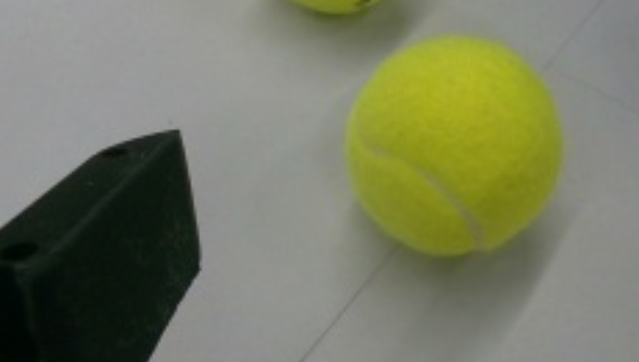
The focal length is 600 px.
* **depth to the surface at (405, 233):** 173 millimeters
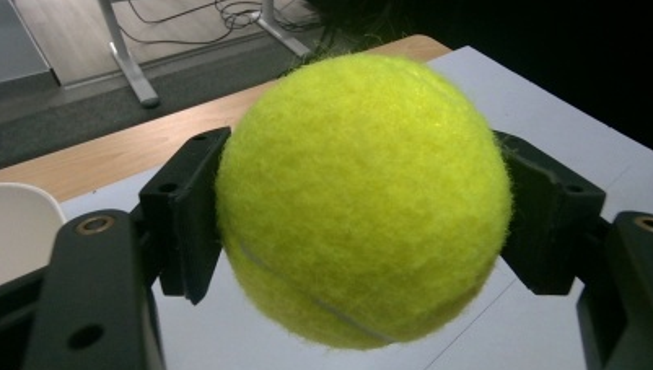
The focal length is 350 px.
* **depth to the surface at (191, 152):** 92 millimeters
